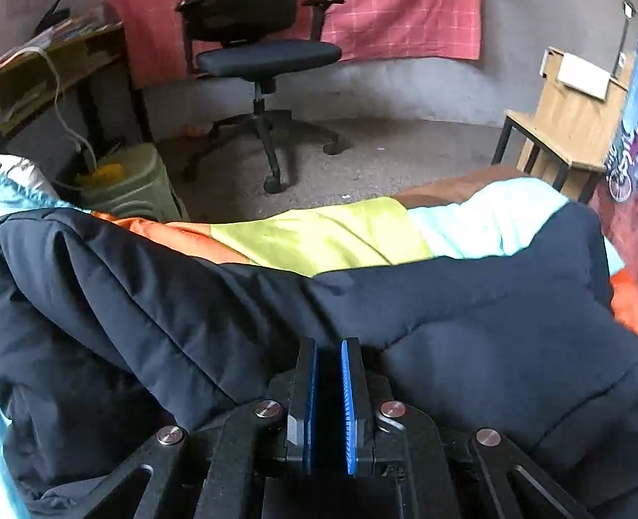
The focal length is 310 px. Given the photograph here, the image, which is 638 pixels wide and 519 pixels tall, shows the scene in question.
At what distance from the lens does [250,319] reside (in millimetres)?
124

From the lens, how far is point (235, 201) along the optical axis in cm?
107.3

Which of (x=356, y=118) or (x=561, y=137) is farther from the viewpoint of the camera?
(x=356, y=118)

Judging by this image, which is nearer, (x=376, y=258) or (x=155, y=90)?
(x=376, y=258)

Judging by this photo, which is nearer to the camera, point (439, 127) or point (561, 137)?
point (561, 137)

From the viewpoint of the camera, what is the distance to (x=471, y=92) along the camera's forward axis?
4.967 feet

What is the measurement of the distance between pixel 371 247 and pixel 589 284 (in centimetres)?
20.2

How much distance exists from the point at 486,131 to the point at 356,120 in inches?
33.57

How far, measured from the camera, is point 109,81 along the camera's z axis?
107.4cm

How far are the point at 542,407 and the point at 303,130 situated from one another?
1.31 m

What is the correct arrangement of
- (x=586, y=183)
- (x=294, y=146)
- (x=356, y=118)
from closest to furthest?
(x=586, y=183)
(x=294, y=146)
(x=356, y=118)

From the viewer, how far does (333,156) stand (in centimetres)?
128.9

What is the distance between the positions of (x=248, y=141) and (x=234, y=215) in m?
0.52

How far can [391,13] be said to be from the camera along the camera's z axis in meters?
1.14

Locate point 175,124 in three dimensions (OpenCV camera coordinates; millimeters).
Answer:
(-727, -680, 1361)

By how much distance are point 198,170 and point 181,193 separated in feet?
0.52

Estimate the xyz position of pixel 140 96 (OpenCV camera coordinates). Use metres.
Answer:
(-0.867, -0.792, 1.188)

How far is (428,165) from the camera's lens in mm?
1287

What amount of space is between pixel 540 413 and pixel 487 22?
1.97 meters

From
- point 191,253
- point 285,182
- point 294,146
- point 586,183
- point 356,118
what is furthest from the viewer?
point 356,118

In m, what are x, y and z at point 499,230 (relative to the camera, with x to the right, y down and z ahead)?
(0.199, -0.033, 0.304)

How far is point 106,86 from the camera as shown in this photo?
1.09 metres

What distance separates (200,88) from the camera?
4.138ft
